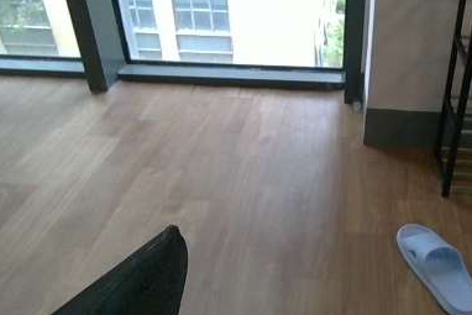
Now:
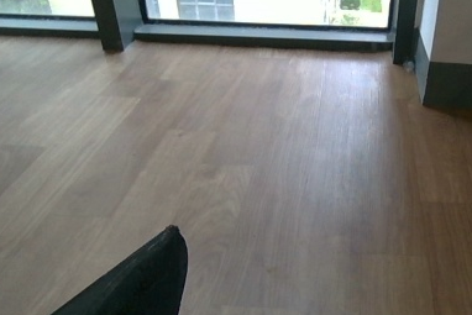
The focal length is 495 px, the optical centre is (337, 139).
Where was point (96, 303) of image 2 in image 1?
on the gripper
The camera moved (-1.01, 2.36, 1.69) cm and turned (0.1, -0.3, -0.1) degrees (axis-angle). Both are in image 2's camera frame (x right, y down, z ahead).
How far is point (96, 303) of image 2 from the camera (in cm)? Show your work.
Same point in image 1: it moves with the camera, so can't triangulate
Depth by eye ~ 7.5 cm
